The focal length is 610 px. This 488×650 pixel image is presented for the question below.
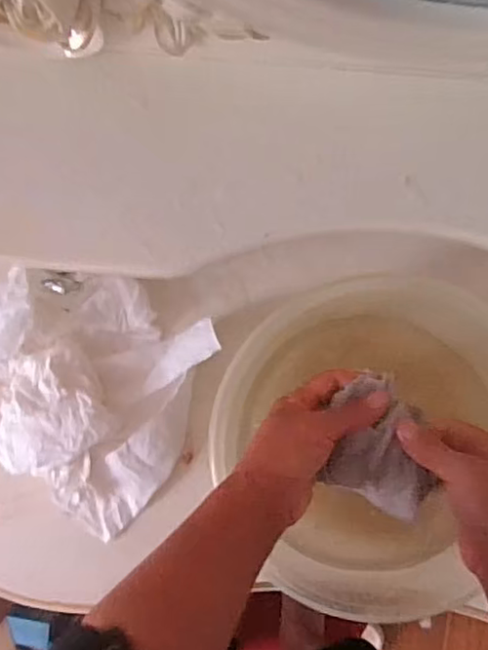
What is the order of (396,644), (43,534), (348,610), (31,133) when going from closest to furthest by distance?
(348,610) < (31,133) < (43,534) < (396,644)

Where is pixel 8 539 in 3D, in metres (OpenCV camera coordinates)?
(-0.209, 0.191, 0.527)

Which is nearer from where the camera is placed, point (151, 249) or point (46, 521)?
point (151, 249)

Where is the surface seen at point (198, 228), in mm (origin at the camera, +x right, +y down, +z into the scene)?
(-32, -67, 441)

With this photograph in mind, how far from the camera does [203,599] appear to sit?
0.312 meters

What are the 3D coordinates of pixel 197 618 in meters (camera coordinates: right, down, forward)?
(-0.024, 0.153, 0.307)

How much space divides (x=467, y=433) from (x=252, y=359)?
15.8cm

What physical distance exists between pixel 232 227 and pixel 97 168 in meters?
0.141

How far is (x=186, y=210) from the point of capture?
440 mm

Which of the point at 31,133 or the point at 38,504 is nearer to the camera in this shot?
the point at 31,133

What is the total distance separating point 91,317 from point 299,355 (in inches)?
6.96

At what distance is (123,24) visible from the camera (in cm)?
40.5

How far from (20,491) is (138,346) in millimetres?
170

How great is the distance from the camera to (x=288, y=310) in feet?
1.500

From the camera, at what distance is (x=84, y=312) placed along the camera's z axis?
1.697ft

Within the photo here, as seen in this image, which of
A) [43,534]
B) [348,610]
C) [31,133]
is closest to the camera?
[348,610]

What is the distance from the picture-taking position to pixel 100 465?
19.95 inches

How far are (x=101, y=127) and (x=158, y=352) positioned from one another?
0.184 meters

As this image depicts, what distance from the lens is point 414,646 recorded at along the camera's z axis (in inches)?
45.93

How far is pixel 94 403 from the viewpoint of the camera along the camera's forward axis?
479mm

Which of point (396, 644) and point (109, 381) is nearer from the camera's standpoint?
point (109, 381)

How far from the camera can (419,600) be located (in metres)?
0.434

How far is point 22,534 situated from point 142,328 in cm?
21.8
